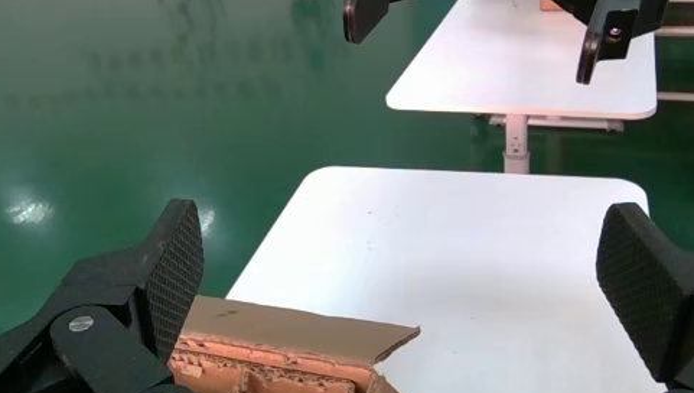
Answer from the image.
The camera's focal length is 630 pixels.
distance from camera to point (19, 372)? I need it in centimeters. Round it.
Around 10 cm.
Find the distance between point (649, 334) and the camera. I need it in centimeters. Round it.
13 cm from the camera.
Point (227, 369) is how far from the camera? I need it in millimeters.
It's about 460 mm away.
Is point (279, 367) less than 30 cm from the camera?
no
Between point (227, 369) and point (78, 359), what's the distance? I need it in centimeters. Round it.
The distance is about 38 cm.
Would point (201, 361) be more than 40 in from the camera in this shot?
no
